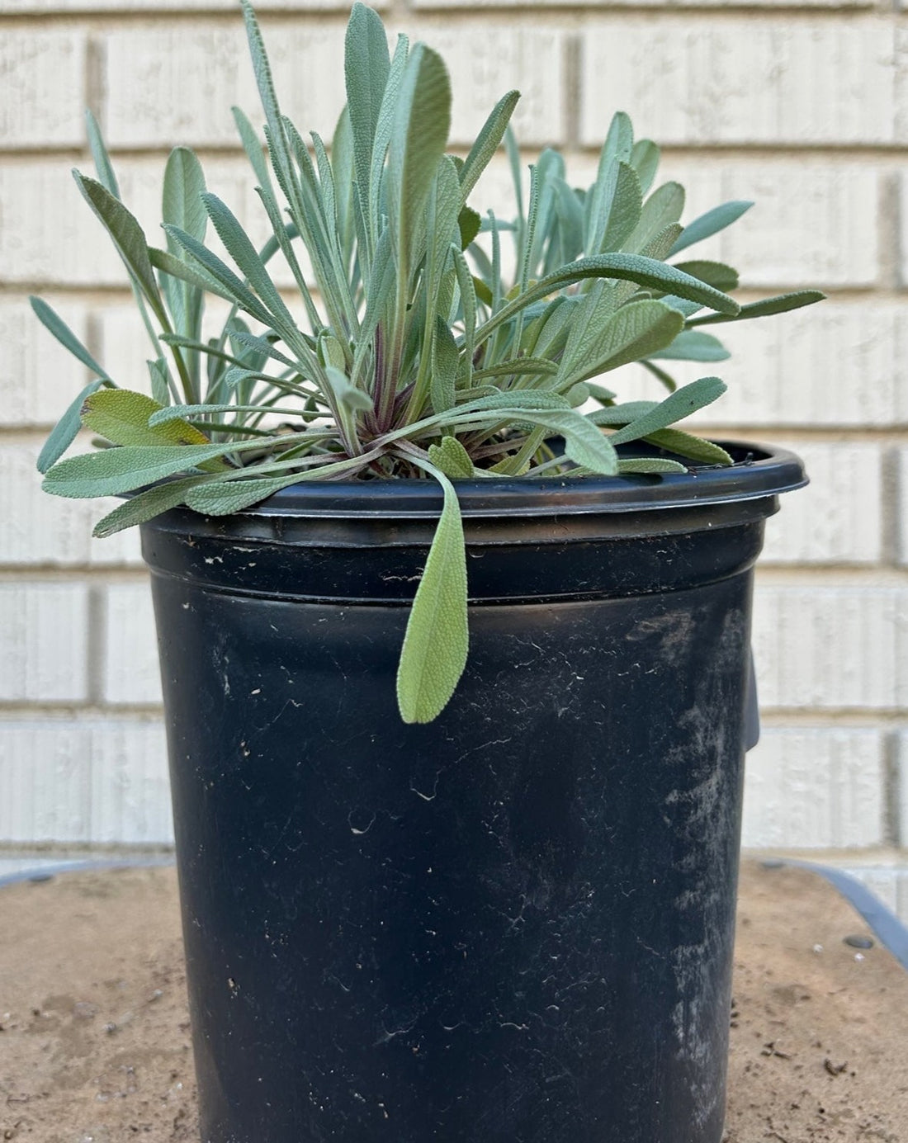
Q: How far off is the tan brick @ (741,79) from whoever took this picture? Report lengths in mm.
A: Approx. 853 millimeters.
Q: From this photo, how wide is the hanging leaf @ (436,622)? Report lengths in mm.
A: Approx. 13 millimeters.
Q: What's the overall length of the painted white brick @ (311,79)? Report lengths in mm.
A: Approx. 237 millimeters.
Q: Can u tell how long the hanging leaf @ (436,622) is
Report lengths in mm.
A: Approx. 57 millimeters.
Q: Tell me how far it is between the hanging leaf @ (436,622) and the painted white brick @ (311,79). Report lengths in mm.
A: Approx. 538 millimeters.
Q: How far do you reckon the pot lip @ (550,490) is from the tan brick @ (741,79)? Report lengths in mm.
A: Approx. 510 millimeters.
